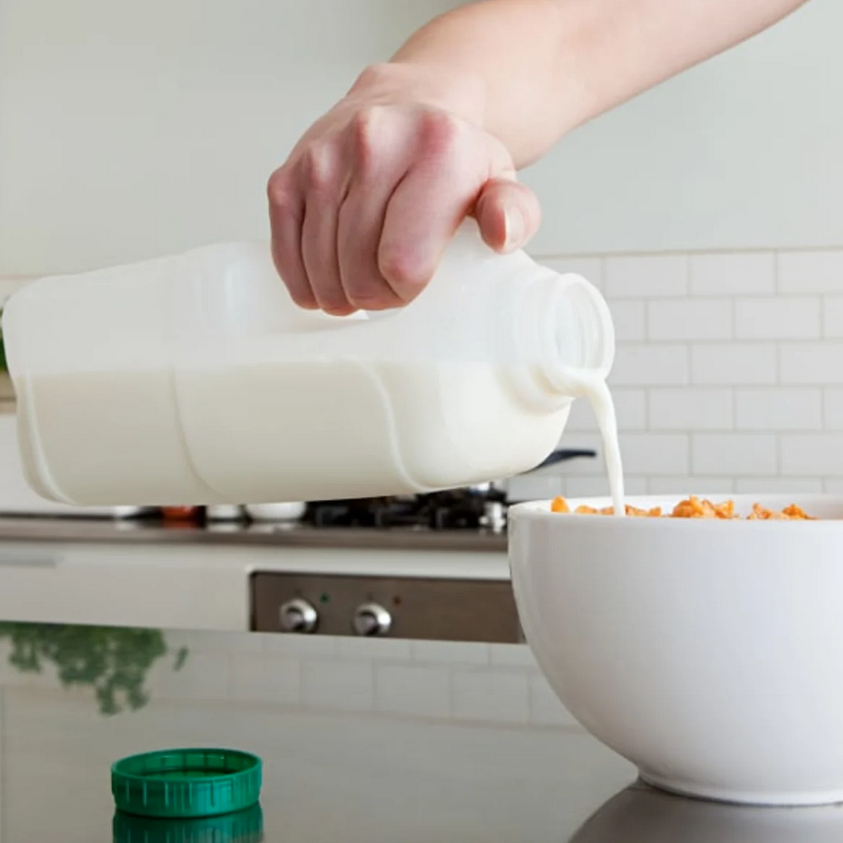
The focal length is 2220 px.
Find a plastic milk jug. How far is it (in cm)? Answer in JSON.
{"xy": [294, 380], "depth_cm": 90.2}
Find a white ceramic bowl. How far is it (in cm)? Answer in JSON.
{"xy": [772, 637], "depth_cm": 67.7}
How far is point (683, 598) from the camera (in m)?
0.68
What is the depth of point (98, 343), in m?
0.93
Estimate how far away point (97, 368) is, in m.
0.93
